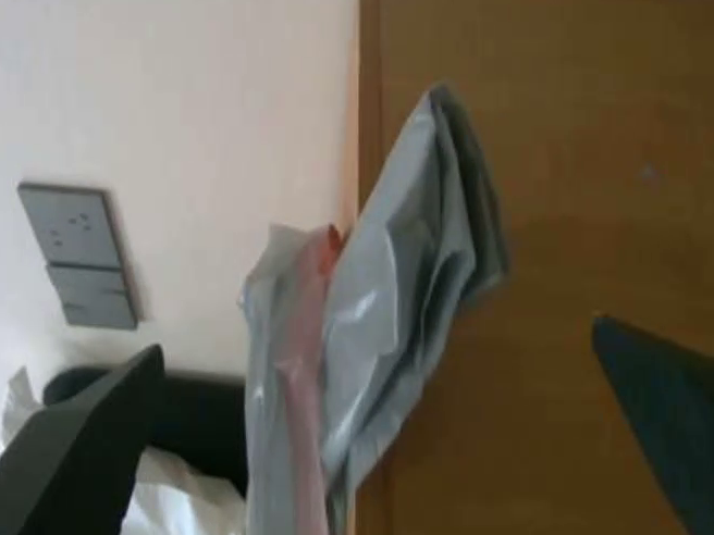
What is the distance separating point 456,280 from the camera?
0.464 feet

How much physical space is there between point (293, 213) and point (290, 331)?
0.325 metres

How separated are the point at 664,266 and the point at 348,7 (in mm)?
268

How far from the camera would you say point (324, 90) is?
18.07 inches

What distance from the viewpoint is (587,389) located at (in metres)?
0.214

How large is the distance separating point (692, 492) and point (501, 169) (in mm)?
191

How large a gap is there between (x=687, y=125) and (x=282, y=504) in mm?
275

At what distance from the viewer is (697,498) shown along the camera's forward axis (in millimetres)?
92

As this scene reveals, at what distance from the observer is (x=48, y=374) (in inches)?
28.34

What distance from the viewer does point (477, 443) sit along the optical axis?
0.644 feet

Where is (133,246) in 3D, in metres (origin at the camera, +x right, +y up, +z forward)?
(-0.245, 0.017, 0.575)

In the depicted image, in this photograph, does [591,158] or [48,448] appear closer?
[48,448]

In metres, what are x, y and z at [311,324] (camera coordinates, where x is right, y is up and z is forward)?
(-0.019, -0.018, 0.226)

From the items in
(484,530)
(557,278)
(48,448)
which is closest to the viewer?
(48,448)

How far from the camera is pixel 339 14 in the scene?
0.418 m

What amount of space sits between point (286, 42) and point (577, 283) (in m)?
0.285

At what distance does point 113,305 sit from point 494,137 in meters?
0.512

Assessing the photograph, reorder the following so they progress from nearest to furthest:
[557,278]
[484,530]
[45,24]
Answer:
1. [484,530]
2. [557,278]
3. [45,24]

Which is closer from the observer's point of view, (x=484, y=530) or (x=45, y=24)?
(x=484, y=530)

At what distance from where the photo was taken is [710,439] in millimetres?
89

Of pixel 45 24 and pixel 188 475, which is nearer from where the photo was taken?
pixel 45 24

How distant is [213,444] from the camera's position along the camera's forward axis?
70.9 centimetres

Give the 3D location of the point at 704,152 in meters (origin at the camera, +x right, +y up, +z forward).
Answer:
(0.192, 0.047, 0.299)
